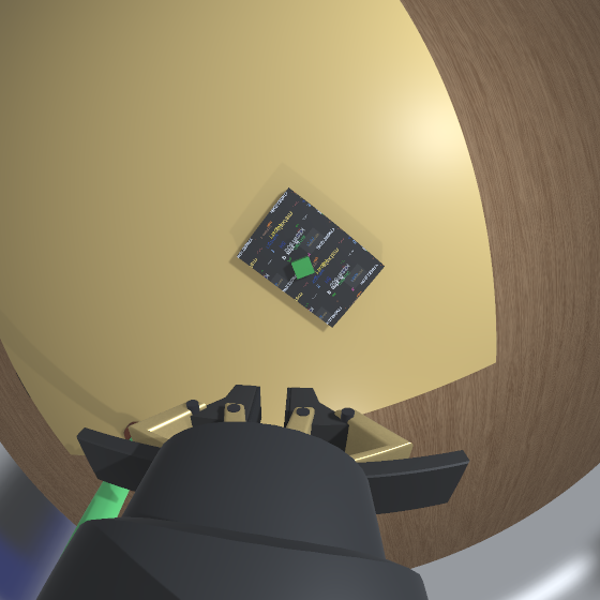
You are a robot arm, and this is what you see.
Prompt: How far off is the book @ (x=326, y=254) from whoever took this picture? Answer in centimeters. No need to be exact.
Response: 38 cm

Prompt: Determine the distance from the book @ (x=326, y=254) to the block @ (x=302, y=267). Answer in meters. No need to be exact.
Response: 0.04 m

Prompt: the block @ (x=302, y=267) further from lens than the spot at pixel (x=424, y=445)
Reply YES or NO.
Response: NO

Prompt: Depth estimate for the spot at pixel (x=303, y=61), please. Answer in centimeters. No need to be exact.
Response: 31 cm

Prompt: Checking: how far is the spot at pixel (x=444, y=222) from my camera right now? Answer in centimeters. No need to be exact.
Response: 38 cm

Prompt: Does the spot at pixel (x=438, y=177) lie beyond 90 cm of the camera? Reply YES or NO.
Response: NO

